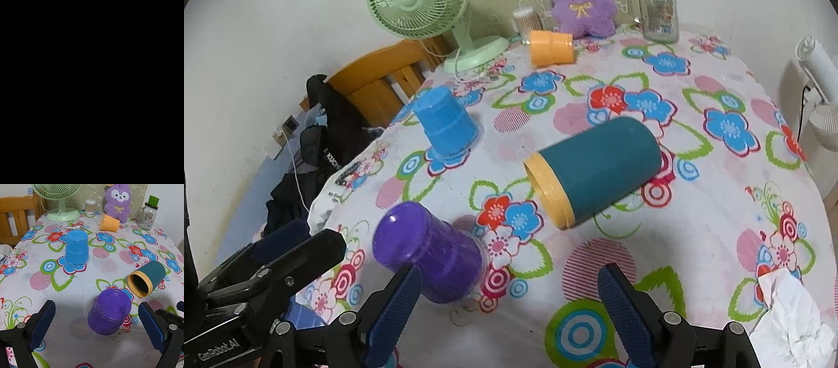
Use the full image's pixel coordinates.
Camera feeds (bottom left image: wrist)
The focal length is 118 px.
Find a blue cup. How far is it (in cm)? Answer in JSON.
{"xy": [77, 250], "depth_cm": 28.1}
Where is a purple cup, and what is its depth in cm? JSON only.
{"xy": [110, 312], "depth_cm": 15.4}
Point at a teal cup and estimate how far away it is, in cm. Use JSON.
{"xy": [147, 278], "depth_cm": 23.9}
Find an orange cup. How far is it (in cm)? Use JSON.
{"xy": [109, 223], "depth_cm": 43.7}
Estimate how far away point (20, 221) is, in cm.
59.8
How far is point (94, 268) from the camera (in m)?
0.318
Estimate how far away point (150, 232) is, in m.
0.549
